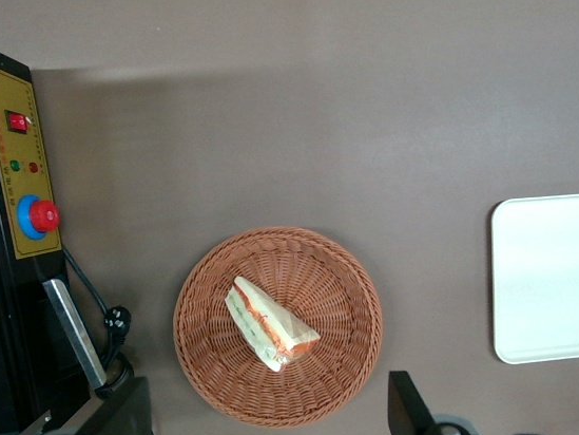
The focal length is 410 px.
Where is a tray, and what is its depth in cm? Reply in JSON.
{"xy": [575, 279], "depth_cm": 65.4}
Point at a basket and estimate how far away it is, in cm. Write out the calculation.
Pixel: (323, 383)
Opposite edges: (173, 327), (382, 327)
Apparent span = 382 − 173 = 209 px
Actual span ≈ 29.3 cm
Depth = focal length × actual span ÷ apparent span = 410 × 29.3 ÷ 209 = 57.5 cm
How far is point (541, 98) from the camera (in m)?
0.621
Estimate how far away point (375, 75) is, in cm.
60.1
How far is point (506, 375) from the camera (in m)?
0.667
